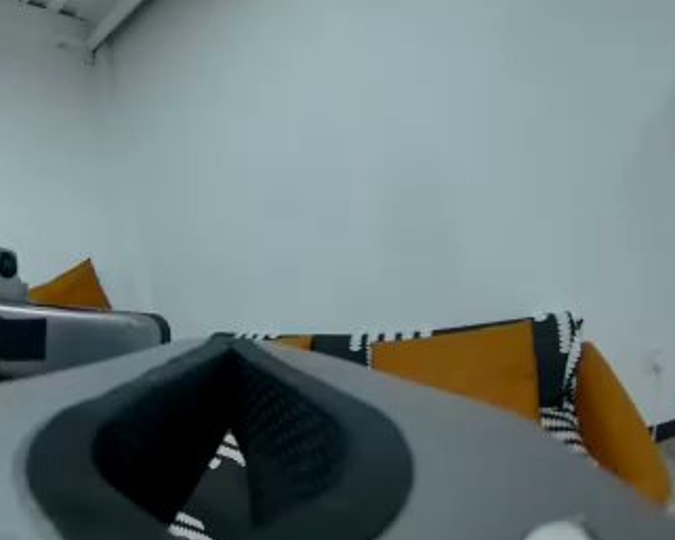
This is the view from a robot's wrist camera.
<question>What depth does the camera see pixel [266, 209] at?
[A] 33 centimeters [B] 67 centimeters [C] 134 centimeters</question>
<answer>[C]</answer>
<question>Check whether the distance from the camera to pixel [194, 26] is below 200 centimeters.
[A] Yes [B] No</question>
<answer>[A]</answer>
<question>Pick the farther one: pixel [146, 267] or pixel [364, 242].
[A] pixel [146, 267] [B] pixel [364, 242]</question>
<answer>[A]</answer>
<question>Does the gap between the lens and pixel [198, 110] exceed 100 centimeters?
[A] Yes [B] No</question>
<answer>[A]</answer>
